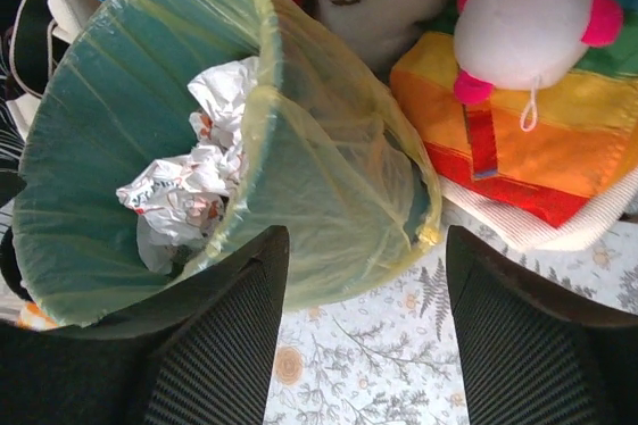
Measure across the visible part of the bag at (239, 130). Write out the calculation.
Real span: about 28.4 cm
Edges: (26, 147), (404, 118)
Span in the image = sqrt((404 - 26)^2 + (147 - 118)^2) = 379 px
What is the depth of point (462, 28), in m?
0.385
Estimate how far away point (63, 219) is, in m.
0.322
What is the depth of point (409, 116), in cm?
43.3
